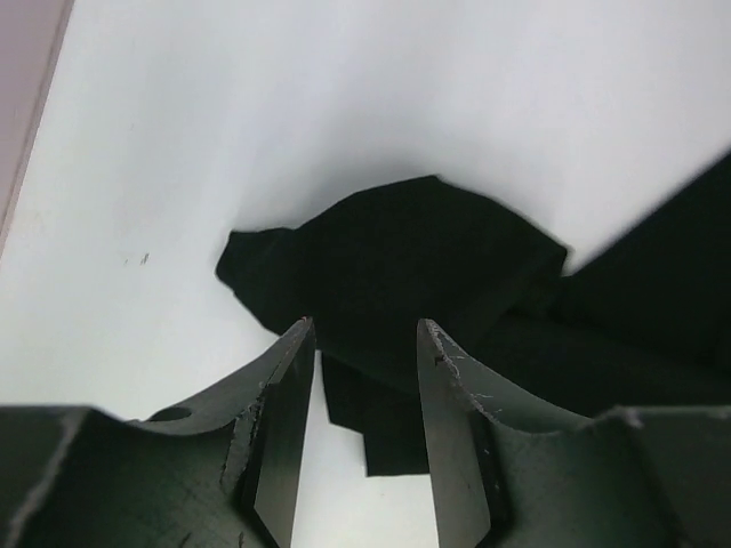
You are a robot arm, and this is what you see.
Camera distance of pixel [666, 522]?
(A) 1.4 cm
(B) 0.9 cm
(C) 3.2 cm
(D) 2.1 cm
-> (C)
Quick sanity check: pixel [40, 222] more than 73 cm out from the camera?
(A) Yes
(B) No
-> (B)
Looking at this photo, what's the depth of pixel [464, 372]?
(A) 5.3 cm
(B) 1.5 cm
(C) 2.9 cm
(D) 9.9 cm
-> (D)
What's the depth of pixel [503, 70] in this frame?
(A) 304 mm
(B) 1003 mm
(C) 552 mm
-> (A)
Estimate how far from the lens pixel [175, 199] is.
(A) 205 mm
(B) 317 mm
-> (B)
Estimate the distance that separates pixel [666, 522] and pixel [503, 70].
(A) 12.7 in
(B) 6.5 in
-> (A)
